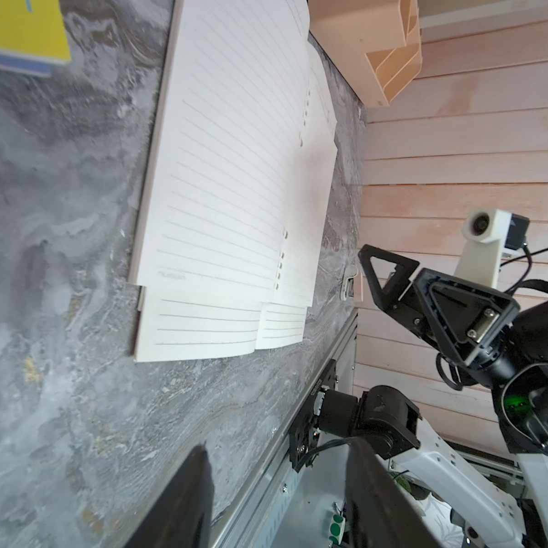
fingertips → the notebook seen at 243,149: 0.201m.
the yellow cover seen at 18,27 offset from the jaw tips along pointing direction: 0.061m.
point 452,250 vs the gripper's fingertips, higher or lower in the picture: Higher.
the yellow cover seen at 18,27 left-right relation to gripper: Left.
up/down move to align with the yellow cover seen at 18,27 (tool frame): Up 0.112m.
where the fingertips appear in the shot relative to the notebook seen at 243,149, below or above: Below.
